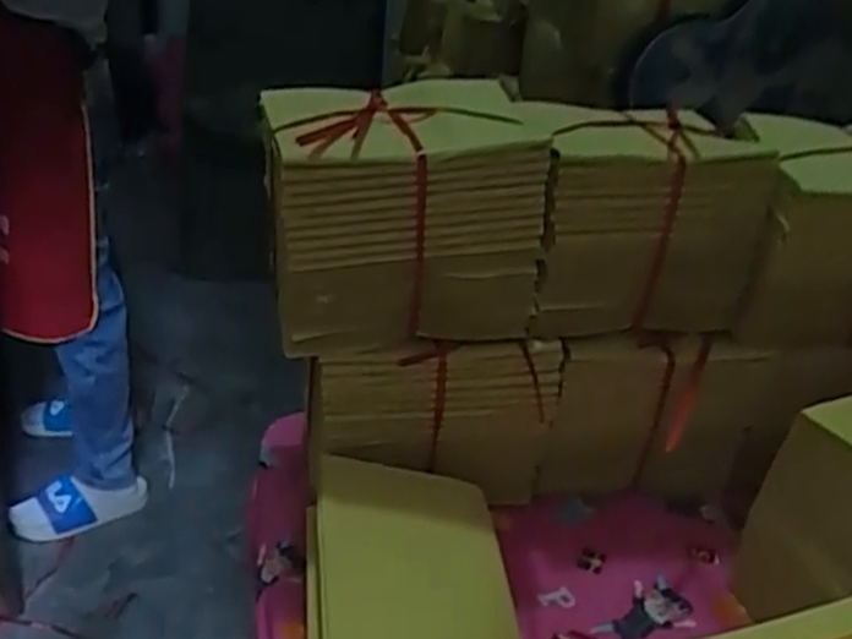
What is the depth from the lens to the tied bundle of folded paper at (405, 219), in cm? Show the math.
Edges: (273, 219), (543, 219)
Physical size across the view ≈ 17.3 cm
Size in the image = 543 - 273 = 270 px
Focal length ≈ 910 px
Distance from the camera = focal length * physical size / size in the image = 910 * 17.3 / 270 = 58.3 cm
